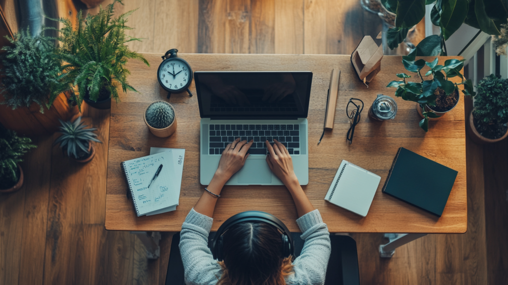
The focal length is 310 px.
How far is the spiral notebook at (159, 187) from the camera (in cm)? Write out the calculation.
Edge pixels: (162, 148), (162, 212)
Actual span ≈ 24.0 cm
Span in the image = 212 − 148 = 64 px
Distance = focal length × actual span ÷ span in the image = 310 × 24.0 ÷ 64 = 116.2 cm
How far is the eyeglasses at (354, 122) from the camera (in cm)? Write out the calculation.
Edge pixels: (358, 98), (346, 140)
Actual span ≈ 16.8 cm
Span in the image = √((358 − 346)² + (140 − 98)²) = 44 px
Distance = focal length × actual span ÷ span in the image = 310 × 16.8 ÷ 44 = 118.4 cm
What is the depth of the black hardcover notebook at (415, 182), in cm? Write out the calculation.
Edge pixels: (389, 170), (449, 196)
Actual span ≈ 24.3 cm
Span in the image = √((449 − 389)² + (196 − 170)²) = 65 px
Distance = focal length × actual span ÷ span in the image = 310 × 24.3 ÷ 65 = 115.9 cm
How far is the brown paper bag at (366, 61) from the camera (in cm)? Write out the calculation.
Edge pixels: (382, 46), (359, 78)
Actual span ≈ 14.7 cm
Span in the image = √((382 − 359)² + (78 − 46)²) = 39 px
Distance = focal length × actual span ÷ span in the image = 310 × 14.7 ÷ 39 = 116.8 cm
